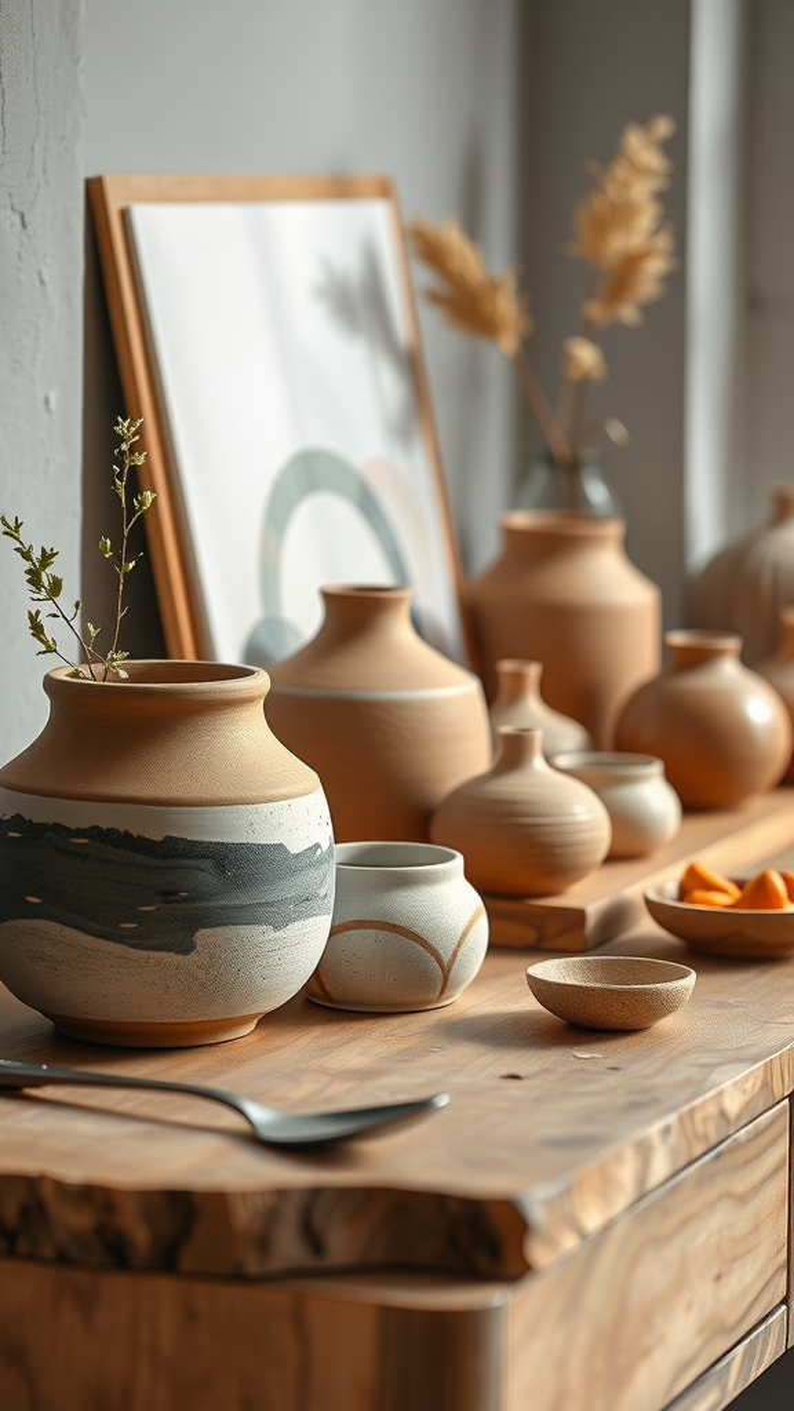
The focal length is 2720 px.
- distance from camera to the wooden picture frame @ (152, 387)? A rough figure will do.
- From the lens, the wooden picture frame @ (152, 387) is about 217 cm away.
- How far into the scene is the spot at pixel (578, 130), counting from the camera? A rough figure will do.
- The camera is separated from the spot at pixel (578, 130) by 286 cm.
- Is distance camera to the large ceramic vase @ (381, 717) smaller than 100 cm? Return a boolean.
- false
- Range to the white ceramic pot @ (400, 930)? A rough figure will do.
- Seen from the camera, the white ceramic pot @ (400, 930) lies at a depth of 179 cm.
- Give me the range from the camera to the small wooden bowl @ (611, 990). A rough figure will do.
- The small wooden bowl @ (611, 990) appears at a camera distance of 176 cm.
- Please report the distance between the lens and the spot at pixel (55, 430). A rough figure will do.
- The z-distance from the camera to the spot at pixel (55, 430) is 199 cm.
